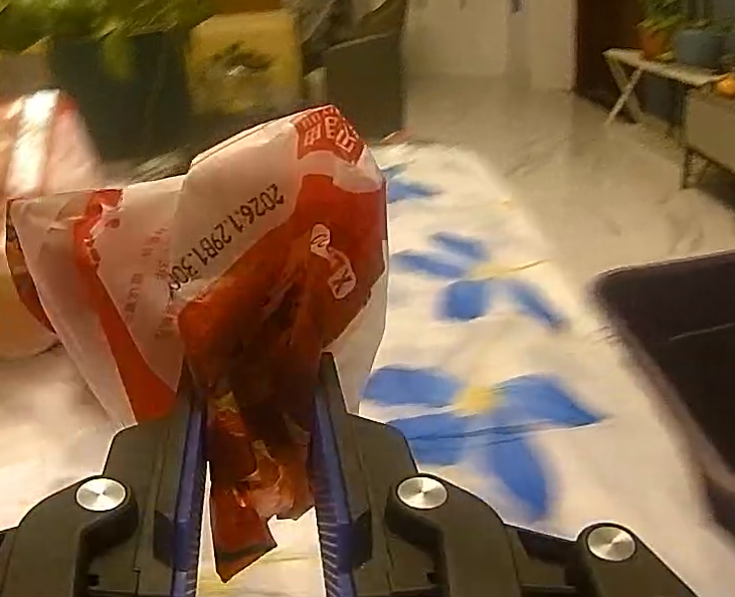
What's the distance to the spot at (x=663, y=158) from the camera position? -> about 2.555m
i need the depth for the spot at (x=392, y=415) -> about 0.250m
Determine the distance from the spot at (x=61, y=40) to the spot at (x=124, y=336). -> about 0.638m
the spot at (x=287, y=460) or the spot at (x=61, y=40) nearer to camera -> the spot at (x=287, y=460)
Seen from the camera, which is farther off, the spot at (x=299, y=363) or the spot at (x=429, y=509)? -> the spot at (x=299, y=363)
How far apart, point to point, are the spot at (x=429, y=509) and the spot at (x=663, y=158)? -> about 2.890m
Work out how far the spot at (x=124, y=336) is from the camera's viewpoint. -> about 0.107m
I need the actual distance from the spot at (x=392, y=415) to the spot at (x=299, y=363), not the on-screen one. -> about 0.148m
